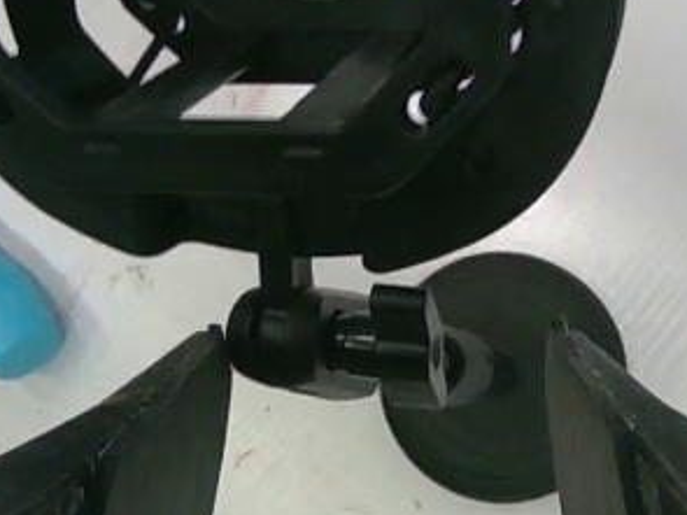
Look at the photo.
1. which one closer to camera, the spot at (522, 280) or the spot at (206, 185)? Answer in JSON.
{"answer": "spot at (206, 185)"}
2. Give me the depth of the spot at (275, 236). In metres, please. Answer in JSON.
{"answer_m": 0.139}
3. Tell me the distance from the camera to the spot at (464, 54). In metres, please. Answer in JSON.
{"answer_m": 0.118}
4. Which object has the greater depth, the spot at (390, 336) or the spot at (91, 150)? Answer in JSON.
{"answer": "spot at (390, 336)"}
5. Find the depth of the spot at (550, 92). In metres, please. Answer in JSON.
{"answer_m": 0.120}
